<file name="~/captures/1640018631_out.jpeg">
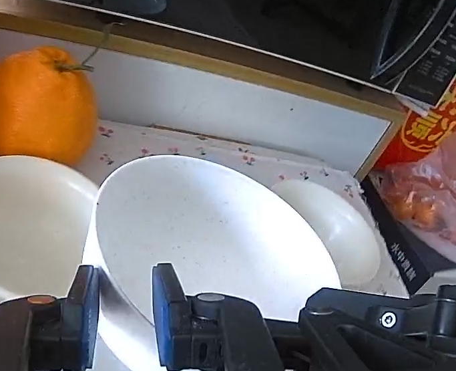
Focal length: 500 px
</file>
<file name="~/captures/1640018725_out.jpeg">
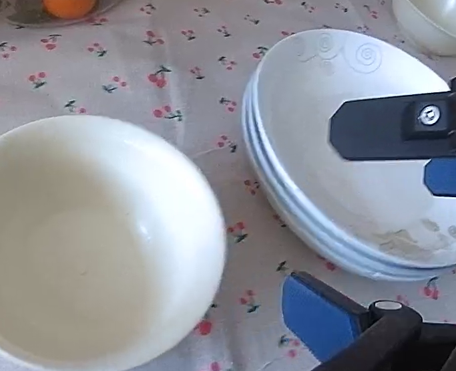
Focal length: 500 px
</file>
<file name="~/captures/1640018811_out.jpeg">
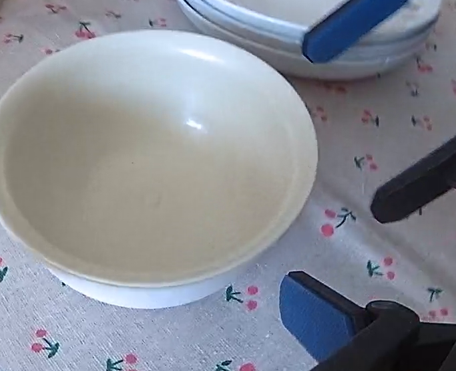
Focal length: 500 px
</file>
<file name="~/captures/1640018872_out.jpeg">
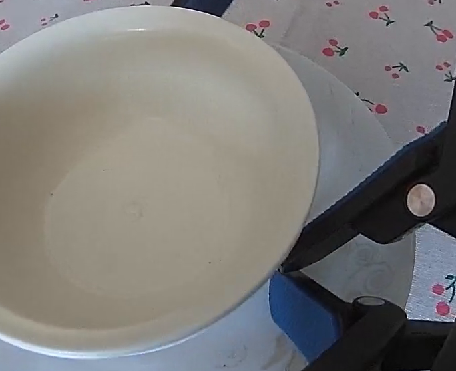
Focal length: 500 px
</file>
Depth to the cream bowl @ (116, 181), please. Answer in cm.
15.8 centimetres
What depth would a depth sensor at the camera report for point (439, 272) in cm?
19.2 centimetres
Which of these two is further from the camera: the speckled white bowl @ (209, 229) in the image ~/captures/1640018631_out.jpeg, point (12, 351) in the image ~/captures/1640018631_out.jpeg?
the speckled white bowl @ (209, 229) in the image ~/captures/1640018631_out.jpeg
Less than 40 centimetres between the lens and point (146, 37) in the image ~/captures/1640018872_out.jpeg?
yes
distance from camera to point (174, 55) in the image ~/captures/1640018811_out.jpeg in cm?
19.9 centimetres
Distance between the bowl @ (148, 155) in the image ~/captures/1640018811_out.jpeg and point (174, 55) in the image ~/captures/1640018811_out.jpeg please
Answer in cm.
4.3 centimetres
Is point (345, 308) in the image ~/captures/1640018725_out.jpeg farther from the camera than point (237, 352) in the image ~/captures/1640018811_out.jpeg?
no
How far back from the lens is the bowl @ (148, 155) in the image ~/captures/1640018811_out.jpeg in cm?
20.8 centimetres
